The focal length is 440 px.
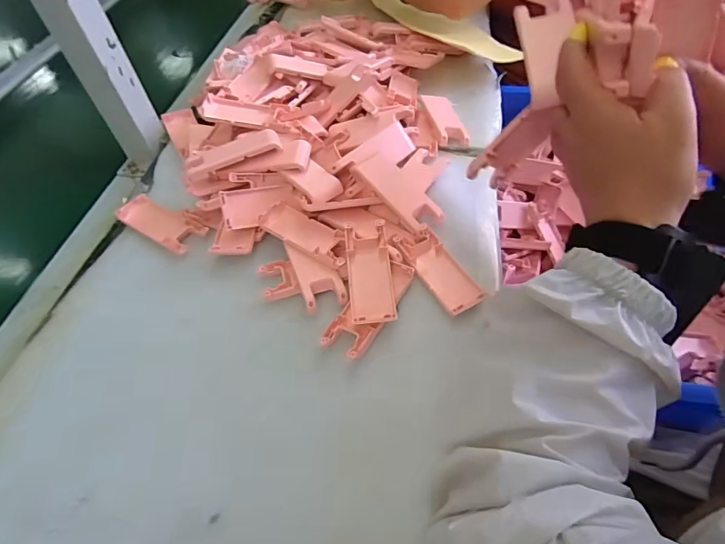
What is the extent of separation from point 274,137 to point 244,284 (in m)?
0.159

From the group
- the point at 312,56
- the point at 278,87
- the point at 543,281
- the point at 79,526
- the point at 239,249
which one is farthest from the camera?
the point at 312,56

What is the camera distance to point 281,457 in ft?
1.134

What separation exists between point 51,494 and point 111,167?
0.909 m

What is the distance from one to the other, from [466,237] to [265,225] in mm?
202

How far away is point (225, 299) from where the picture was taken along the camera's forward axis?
0.423 meters

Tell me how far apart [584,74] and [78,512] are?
44.2 cm

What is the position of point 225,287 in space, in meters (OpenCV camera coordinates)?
(-0.132, 0.014, 0.429)

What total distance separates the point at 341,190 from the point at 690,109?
0.304 m

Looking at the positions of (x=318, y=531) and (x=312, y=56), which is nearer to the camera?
(x=318, y=531)

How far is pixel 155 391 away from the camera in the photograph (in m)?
0.372

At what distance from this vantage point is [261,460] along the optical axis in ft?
1.126

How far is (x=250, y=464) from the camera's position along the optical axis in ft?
1.115

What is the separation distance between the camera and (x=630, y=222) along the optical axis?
239 mm

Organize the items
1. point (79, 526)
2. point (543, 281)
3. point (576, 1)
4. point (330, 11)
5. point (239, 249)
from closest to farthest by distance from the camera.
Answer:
point (543, 281), point (79, 526), point (576, 1), point (239, 249), point (330, 11)

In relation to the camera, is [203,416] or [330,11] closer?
[203,416]

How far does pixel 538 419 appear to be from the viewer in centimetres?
21.5

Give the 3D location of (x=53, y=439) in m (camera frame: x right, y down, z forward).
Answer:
(-0.231, 0.125, 0.336)

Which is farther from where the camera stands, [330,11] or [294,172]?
[330,11]

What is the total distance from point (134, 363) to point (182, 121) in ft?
1.156

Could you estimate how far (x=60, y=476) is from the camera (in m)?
0.320

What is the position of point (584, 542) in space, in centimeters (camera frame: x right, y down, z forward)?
(8.8, 10.7, 17.3)

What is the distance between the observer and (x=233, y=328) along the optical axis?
40.9cm
